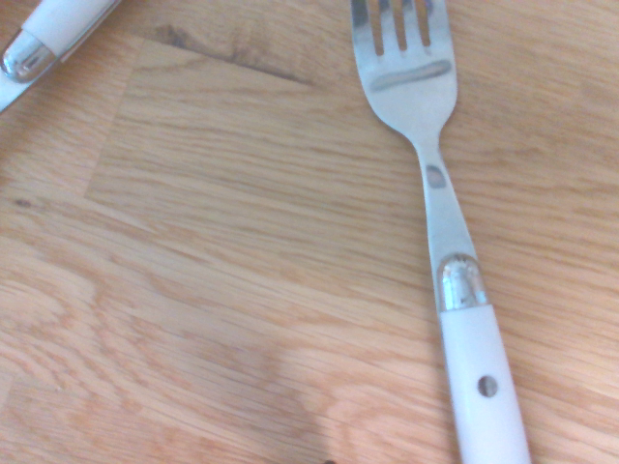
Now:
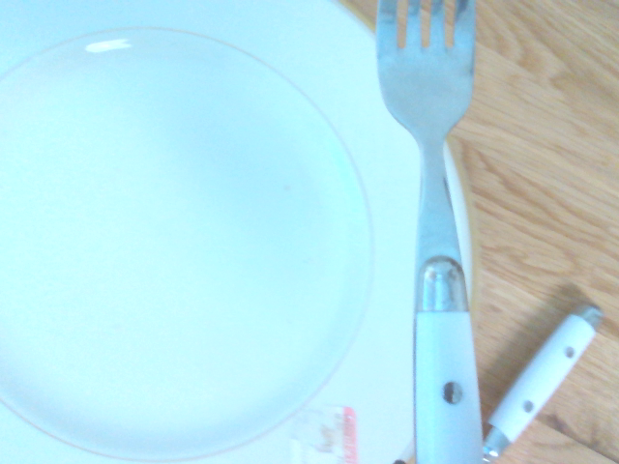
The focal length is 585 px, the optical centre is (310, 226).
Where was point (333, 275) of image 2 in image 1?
out of view
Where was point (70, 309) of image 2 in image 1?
out of view
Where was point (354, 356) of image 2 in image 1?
out of view
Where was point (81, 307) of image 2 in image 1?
out of view
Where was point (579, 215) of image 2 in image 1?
out of view
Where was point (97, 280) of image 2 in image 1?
out of view
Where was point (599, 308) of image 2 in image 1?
out of view
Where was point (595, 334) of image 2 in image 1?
out of view
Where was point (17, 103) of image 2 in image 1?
out of view
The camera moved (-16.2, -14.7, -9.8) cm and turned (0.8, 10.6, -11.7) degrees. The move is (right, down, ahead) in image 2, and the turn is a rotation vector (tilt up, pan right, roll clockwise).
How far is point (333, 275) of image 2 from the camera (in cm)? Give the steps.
In image 1: out of view, so can't triangulate
Depth ~ 24.7 cm
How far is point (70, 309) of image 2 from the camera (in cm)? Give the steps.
In image 1: out of view, so can't triangulate
Depth ~ 23.1 cm
